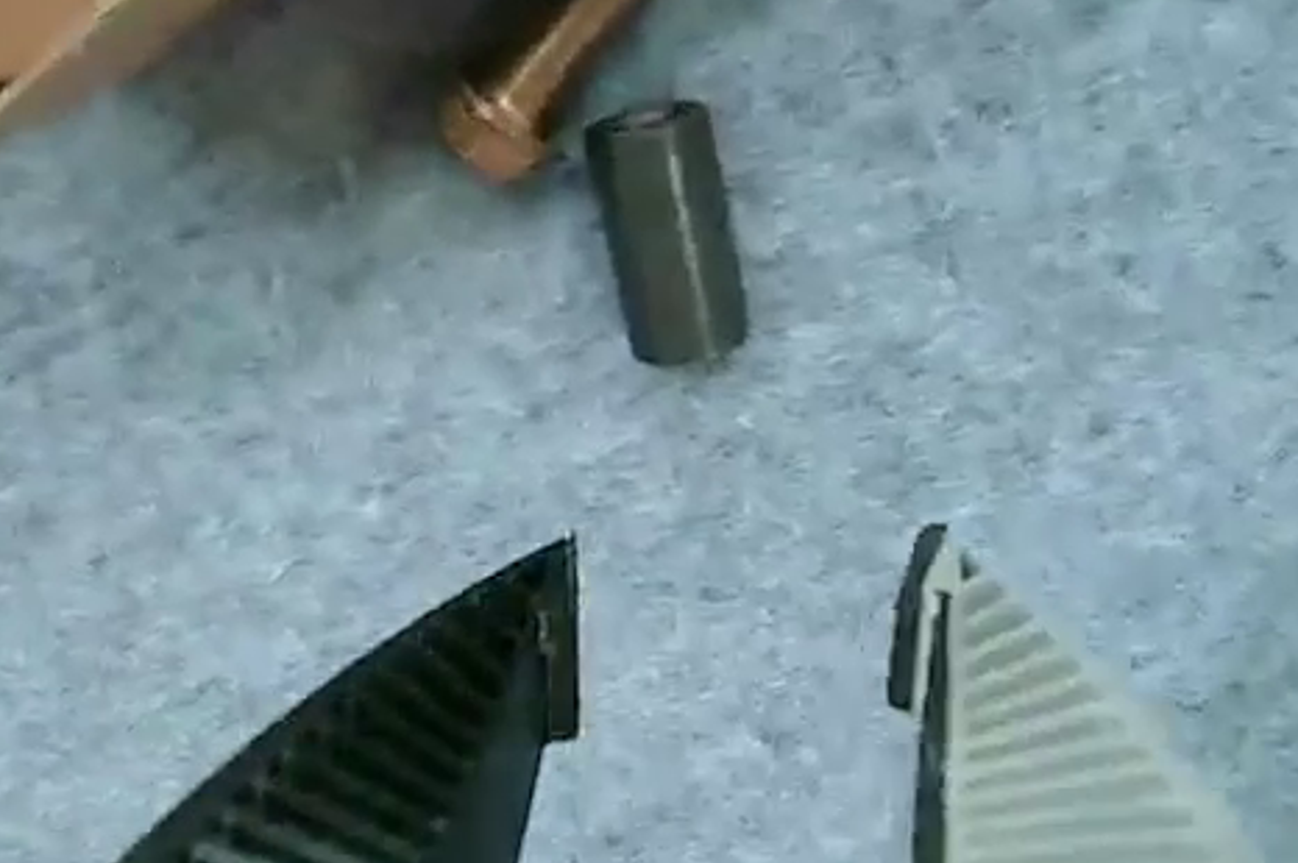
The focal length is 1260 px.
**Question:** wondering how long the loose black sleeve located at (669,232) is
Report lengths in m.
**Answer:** 0.035

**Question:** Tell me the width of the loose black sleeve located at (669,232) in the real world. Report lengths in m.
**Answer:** 0.017

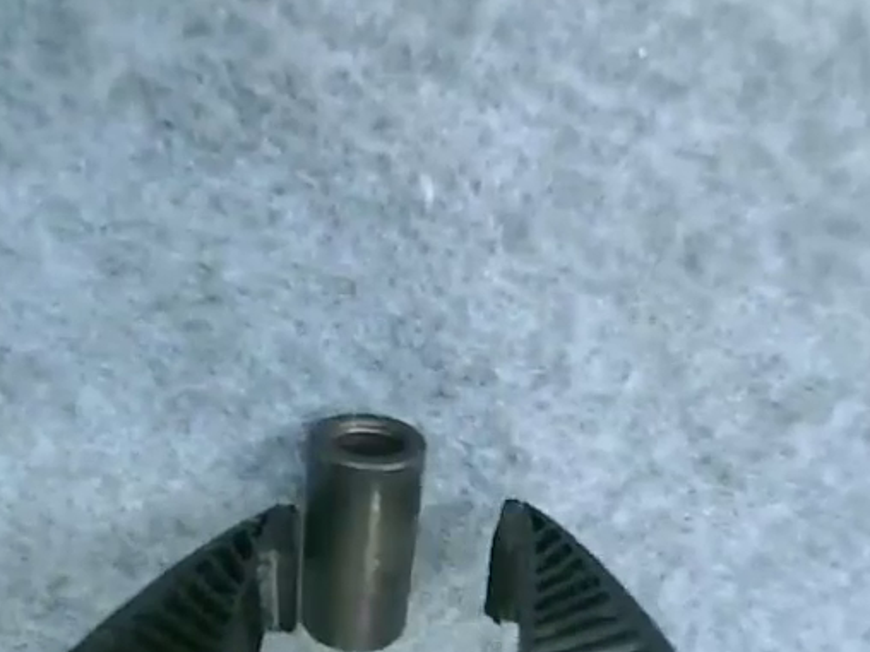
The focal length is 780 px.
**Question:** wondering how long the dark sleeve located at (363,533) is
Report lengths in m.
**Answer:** 0.034

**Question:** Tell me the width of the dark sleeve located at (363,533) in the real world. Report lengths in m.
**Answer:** 0.016

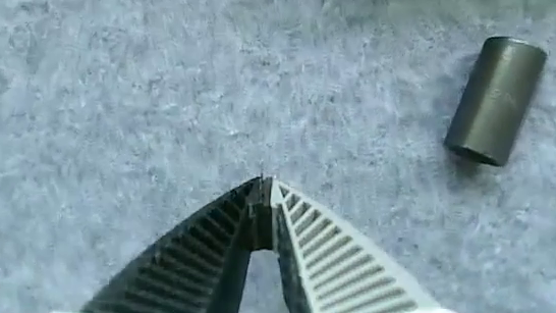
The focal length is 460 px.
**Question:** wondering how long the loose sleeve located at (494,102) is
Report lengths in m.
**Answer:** 0.033

